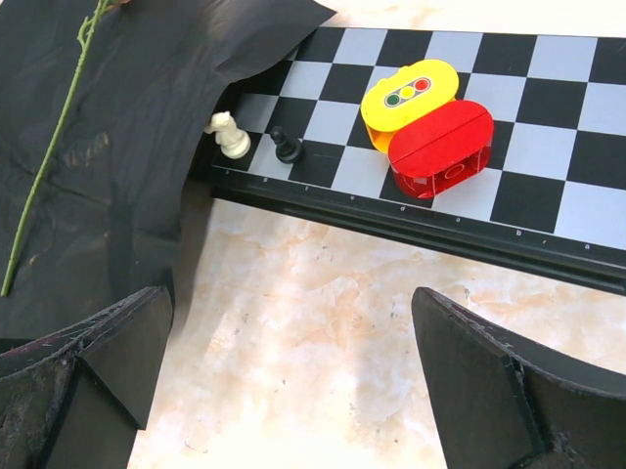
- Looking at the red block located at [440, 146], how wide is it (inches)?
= 2.5
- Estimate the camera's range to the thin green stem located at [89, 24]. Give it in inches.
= 20.2
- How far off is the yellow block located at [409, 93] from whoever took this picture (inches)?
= 10.6
